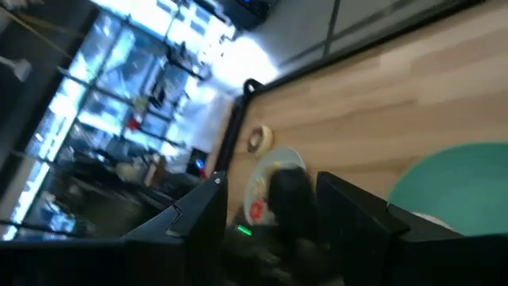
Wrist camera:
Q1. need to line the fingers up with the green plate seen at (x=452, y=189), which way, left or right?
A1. Right.

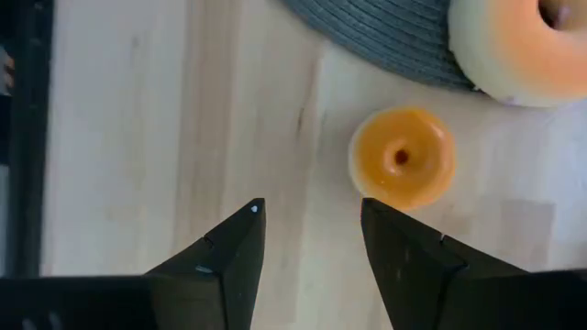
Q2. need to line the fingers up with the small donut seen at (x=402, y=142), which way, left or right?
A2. Right.

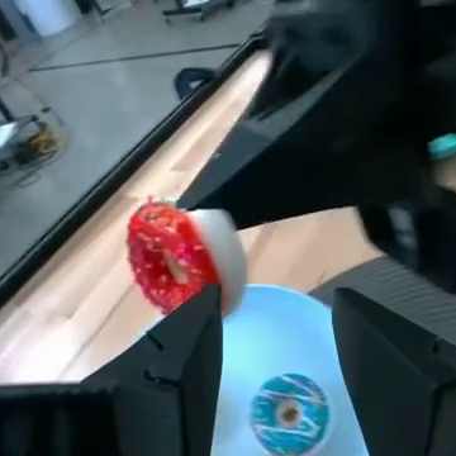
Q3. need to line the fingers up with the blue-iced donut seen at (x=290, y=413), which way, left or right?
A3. Right.

